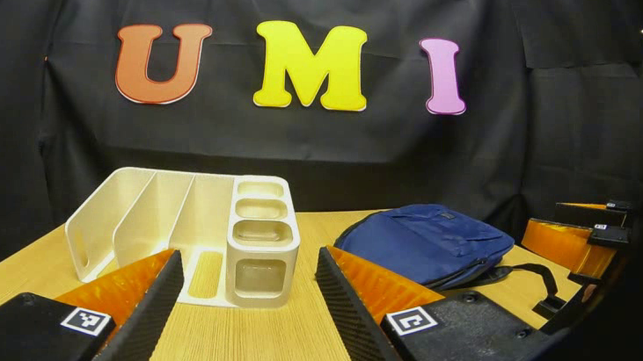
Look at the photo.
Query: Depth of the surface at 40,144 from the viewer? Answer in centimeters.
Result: 55.7 centimeters
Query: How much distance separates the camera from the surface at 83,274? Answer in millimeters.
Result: 342 millimeters
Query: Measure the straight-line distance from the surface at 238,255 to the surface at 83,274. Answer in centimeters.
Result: 30.8 centimeters
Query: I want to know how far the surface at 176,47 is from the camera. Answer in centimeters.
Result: 65.9 centimeters
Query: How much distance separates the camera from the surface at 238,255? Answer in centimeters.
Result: 36.0 centimeters
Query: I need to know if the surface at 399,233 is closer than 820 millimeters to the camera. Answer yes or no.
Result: yes
